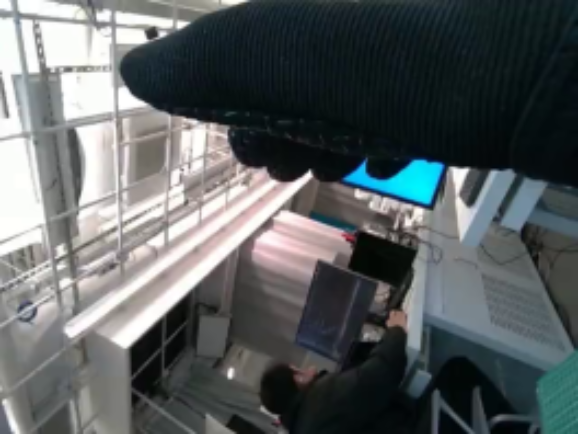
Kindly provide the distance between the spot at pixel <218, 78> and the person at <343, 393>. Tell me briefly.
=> Best guess: 1248 mm.
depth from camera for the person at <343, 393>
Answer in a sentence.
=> It's roughly 1152 mm from the lens.
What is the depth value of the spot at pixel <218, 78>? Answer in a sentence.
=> That's 71 mm.
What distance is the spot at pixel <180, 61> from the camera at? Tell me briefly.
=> 74 mm or so.
